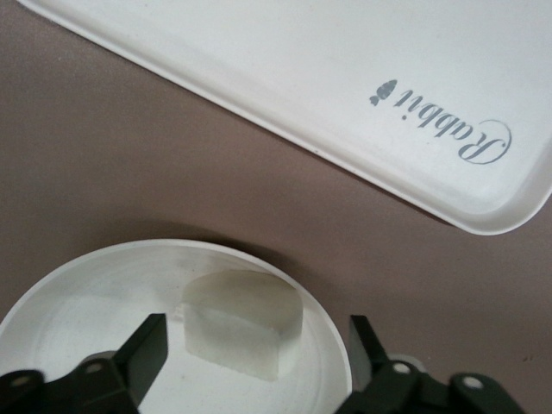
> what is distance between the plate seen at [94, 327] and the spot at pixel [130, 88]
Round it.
Around 0.13 m
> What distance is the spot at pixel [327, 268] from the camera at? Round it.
Around 0.20 m
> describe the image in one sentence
A wrist-cam view of two black gripper fingers over a round white dish holding a whitish block, with a white tray printed with grey lettering nearby on a brownish surface.
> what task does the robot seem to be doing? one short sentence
It seems to be reaching for the pale block on the round dish, maybe to pick it up.
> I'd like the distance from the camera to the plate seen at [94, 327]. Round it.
Around 0.18 m
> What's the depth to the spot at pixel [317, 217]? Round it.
Around 0.19 m
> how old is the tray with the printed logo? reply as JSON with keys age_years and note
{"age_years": null, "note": "can't tell the tray's age from a photo"}
